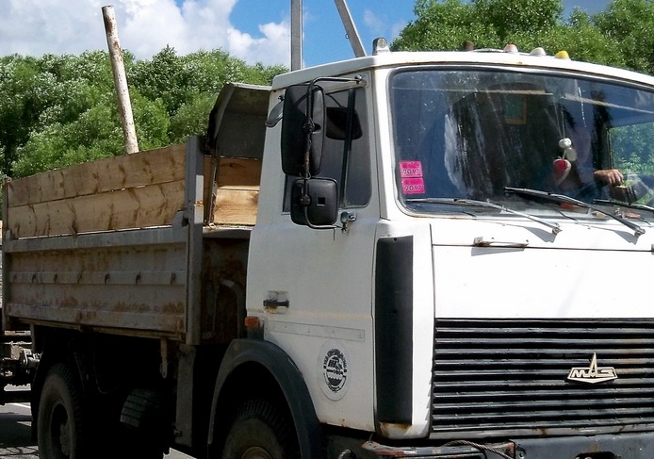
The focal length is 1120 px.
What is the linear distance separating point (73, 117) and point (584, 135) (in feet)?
131

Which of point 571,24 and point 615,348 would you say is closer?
point 615,348

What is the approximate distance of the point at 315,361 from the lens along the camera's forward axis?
5.05 meters

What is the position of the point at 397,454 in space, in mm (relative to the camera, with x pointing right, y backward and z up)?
(281, -4450, -902)

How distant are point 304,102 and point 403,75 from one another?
0.46m

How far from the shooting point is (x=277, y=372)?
16.8 feet

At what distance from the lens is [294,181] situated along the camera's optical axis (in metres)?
5.20

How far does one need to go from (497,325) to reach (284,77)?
1.81 metres

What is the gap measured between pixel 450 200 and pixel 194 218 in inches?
67.9

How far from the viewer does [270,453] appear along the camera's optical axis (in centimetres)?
520

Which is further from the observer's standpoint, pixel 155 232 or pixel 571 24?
pixel 571 24

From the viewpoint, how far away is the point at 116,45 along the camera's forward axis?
42.7 feet

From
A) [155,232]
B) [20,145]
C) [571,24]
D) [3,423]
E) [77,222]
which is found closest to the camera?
[155,232]

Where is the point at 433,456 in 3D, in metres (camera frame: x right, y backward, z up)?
(0.43, -4.49, -0.92)

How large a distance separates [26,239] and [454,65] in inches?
189

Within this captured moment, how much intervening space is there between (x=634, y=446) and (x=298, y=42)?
13312mm

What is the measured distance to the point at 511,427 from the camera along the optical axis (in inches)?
186

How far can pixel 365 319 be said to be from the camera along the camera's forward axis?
4.73 meters

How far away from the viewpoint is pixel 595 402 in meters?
4.89

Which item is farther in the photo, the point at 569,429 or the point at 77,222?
the point at 77,222

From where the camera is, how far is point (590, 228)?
5.00 meters

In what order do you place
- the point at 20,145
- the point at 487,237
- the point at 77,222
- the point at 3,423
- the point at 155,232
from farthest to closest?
1. the point at 20,145
2. the point at 3,423
3. the point at 77,222
4. the point at 155,232
5. the point at 487,237

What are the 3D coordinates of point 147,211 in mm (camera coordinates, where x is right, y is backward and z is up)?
(-1067, -6701, 106)
